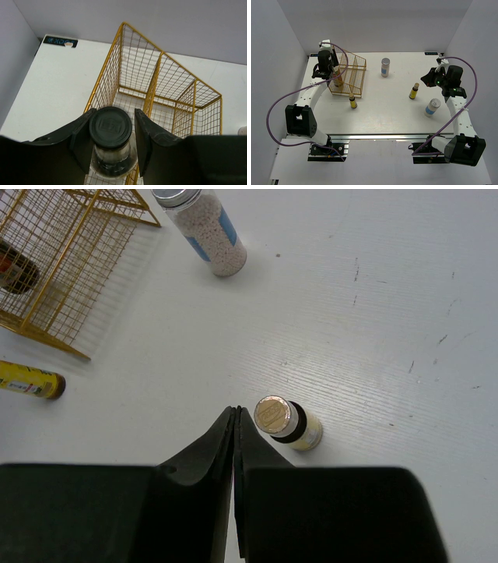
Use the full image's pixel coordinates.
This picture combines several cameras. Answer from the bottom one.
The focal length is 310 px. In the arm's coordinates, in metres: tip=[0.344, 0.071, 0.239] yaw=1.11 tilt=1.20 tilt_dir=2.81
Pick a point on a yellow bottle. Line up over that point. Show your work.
Yellow bottle: pixel (288, 423)
Where the gripper would land: (276, 434)
Offset right in the image ≈ 0.011 m
Offset up in the image ≈ 0.007 m
Image right, in the arm's axes = (cos(yaw), sin(yaw)) = (cos(1.11), sin(1.11)) = (0.445, 0.896)
Image up, in the arm's axes = (-sin(yaw), cos(yaw)) = (-0.896, 0.445)
Move = offset right · image right + offset up · image up = 0.011 · (0.445, 0.896) + 0.007 · (-0.896, 0.445) = (-0.001, 0.013) m
New position = tip + move = (0.344, 0.071) + (-0.001, 0.013) = (0.343, 0.084) m
Distance to move = √((-0.001)² + 0.013²) = 0.013 m
Lined up already (within 0.02 m)? 0.013 < 0.02, so yes
